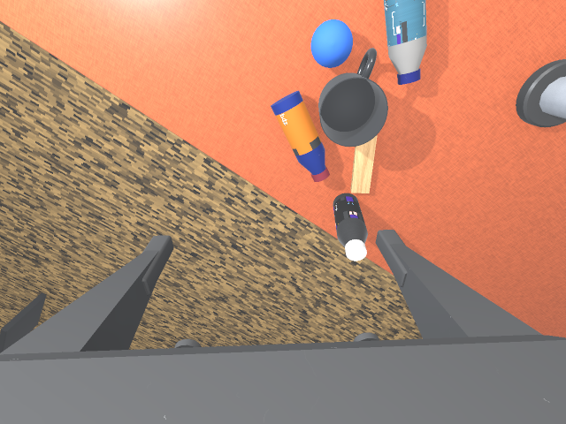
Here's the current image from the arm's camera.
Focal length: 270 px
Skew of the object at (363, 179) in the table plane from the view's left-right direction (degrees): 88
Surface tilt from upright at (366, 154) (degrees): 90
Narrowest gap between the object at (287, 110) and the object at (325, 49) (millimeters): 45
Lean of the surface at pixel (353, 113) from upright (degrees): 90
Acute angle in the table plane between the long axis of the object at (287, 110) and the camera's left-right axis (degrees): 63
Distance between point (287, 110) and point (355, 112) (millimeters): 117
